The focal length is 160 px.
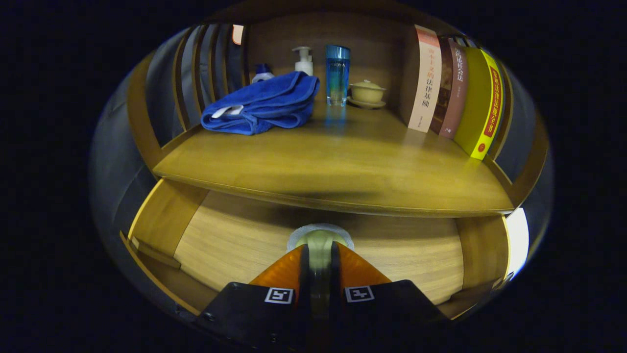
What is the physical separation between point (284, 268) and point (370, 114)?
0.337 meters

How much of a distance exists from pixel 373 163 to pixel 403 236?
151mm

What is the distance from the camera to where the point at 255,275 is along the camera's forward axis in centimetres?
16.9

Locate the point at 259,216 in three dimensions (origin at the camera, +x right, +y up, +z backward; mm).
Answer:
(-94, -62, -240)

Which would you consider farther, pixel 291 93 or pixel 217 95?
pixel 217 95

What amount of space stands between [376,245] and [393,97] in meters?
0.421

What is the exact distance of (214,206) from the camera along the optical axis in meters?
0.249

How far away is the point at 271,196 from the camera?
129mm

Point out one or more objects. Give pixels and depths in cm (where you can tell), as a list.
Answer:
- pump bottle (304,61)
- blue bottle (338,73): 28.4 cm
- blue towel (265,103): 19.2 cm
- lidded cup (366,92): 28.7 cm
- countertop (342,166): 15.4 cm

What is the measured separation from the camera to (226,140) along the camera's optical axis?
0.206m

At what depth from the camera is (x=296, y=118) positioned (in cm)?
21.7

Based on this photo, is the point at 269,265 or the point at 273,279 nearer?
the point at 273,279

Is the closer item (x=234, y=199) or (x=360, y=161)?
(x=360, y=161)

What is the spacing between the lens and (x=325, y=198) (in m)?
0.124

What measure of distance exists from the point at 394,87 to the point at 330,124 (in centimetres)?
28.4

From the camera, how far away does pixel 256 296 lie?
5.4cm

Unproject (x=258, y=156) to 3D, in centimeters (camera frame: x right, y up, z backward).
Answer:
(-6.7, 3.4, -16.9)

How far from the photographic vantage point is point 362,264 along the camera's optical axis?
9.6cm
